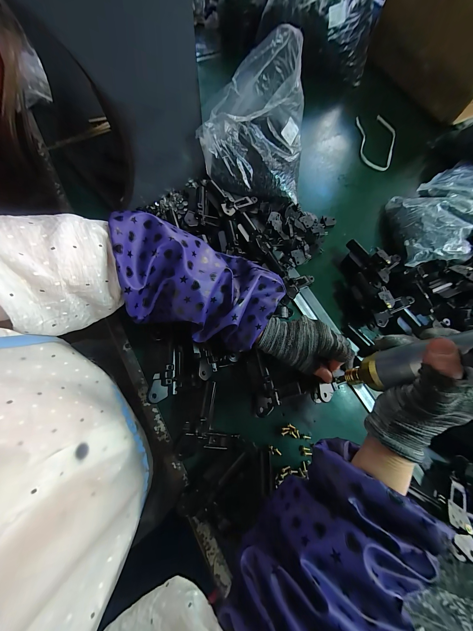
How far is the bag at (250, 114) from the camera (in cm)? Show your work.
Endpoints: (281, 25), (269, 198)
True size ≈ 30.0 cm
Apparent size = √((281 − 269)² + (198 − 25)²) = 173 px
Focal length ≈ 220 px
Depth = focal length × true size ÷ apparent size = 220 × 30.0 ÷ 173 = 38.2 cm
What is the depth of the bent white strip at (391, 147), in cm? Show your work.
Endpoints: (377, 115), (377, 172)
True size ≈ 13.5 cm
Apparent size = 172 − 115 = 57 px
Depth = focal length × true size ÷ apparent size = 220 × 13.5 ÷ 57 = 52.1 cm
